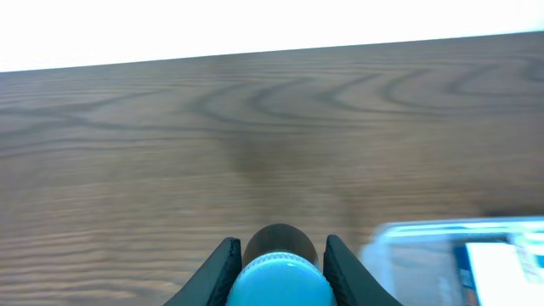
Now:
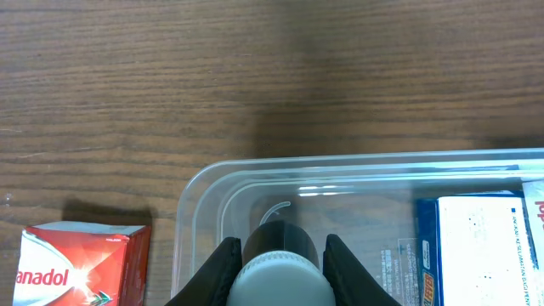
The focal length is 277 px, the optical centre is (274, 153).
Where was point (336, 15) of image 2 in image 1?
[378, 144]
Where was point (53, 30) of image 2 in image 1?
[211, 150]
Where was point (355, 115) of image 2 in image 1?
[398, 201]
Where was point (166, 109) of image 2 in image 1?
[287, 199]
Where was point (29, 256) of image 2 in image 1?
hidden
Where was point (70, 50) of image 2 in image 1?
[223, 163]
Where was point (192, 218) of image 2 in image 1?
hidden
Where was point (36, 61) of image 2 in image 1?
[202, 169]
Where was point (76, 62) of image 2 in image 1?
[227, 170]
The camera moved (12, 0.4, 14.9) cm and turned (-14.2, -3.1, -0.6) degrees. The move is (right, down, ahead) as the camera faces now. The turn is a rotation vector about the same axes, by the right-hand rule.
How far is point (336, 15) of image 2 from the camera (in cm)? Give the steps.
Same point in image 1: (378, 144)
Lens distortion: small
Without the rotation = (378, 144) rotated by (14.2, 3.1, 0.6) degrees = (401, 73)
Shift in x = 401 − 336 = 65 px
Pixels from centre = 401 − 274 = 127 px
Depth = (focal length × move right − pixels from centre × move ahead) / shift = (277 × 12 − 127 × 14.9) / 65 = (3324 − 1892.3) / 65 = 1431.7 / 65 = 22.0 cm
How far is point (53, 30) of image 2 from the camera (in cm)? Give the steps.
Same point in image 1: (211, 150)
Lens distortion: small
Without the rotation = (211, 150) rotated by (14.2, 3.1, 0.6) degrees = (225, 80)
Shift in x = 225 − 53 = 172 px
Pixels from centre = 225 − 274 = -49 px
Depth = (focal length × move right − pixels from centre × move ahead) / shift = (277 × 12 − (-49) × 14.9) / 172 = (3324 − (-730.1)) / 172 = 4054.1 / 172 = 23.6 cm
